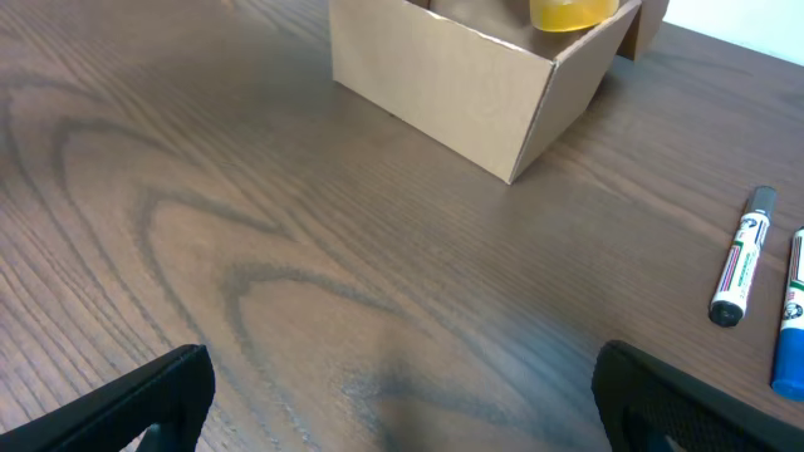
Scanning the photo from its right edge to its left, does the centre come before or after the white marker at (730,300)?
after
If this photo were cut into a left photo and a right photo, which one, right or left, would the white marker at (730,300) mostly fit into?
right
